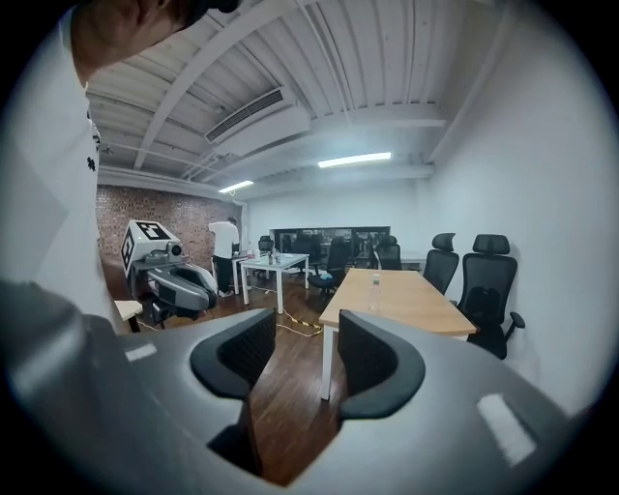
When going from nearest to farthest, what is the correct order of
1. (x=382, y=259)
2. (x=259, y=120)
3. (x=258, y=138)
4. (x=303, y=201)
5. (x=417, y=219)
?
(x=259, y=120) < (x=258, y=138) < (x=382, y=259) < (x=417, y=219) < (x=303, y=201)

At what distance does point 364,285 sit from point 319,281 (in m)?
1.009

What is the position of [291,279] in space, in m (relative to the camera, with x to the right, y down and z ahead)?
(-0.392, 0.775, 3.064)

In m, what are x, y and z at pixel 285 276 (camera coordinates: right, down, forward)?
(-0.556, 0.744, 3.295)

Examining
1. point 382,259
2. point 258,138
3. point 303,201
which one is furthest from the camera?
point 303,201

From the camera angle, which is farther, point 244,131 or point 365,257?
point 365,257

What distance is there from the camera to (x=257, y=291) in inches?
94.39

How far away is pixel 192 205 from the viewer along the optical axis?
2.608 metres

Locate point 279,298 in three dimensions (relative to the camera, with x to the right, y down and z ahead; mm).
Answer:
(-401, 710, 1811)

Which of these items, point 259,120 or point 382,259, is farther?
point 382,259

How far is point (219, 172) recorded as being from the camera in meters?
2.254

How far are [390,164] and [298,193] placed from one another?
6.951 ft

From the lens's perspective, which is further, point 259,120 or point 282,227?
point 282,227

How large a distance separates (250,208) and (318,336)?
3.696 metres

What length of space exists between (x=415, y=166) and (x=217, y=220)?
435.4cm

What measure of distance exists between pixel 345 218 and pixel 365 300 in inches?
99.41

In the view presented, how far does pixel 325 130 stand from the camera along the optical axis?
1544 mm

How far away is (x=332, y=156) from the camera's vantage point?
247.6 cm

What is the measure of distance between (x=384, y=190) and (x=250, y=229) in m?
3.556

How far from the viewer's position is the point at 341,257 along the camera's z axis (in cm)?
213.2

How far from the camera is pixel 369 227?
118.79 inches

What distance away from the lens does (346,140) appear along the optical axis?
2.016 metres

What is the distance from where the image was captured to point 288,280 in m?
2.994
